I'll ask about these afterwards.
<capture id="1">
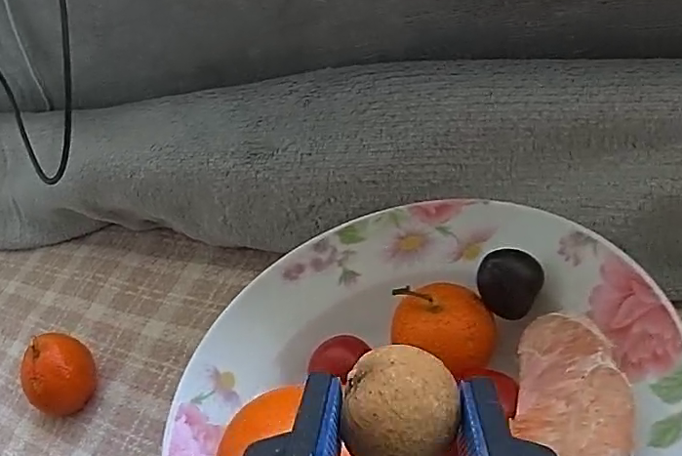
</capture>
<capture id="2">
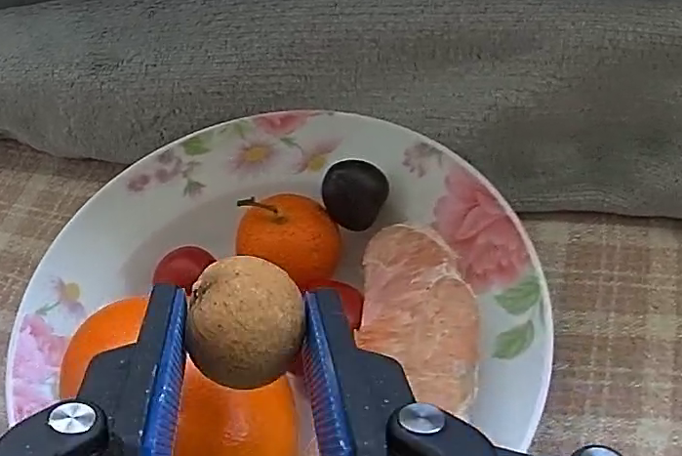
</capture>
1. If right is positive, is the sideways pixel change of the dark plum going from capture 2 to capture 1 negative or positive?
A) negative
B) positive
B
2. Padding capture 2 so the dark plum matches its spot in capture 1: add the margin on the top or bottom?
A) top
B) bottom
A
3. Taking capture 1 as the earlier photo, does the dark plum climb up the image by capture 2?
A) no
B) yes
B
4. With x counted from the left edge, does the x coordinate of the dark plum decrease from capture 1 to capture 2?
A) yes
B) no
A
